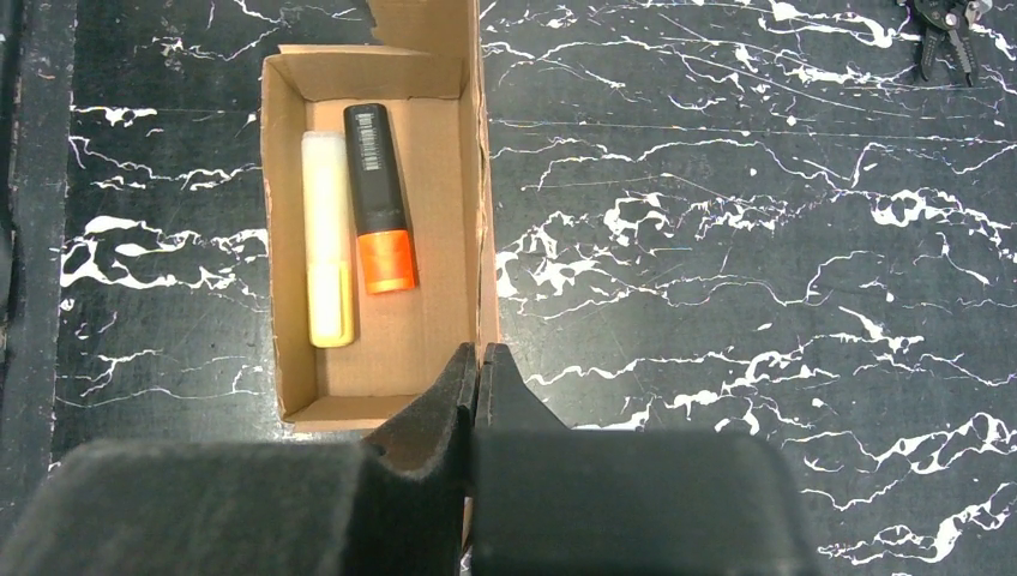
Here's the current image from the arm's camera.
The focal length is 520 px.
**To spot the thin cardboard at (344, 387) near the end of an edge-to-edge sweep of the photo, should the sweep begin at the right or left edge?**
right

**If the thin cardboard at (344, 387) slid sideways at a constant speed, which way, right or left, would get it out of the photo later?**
right

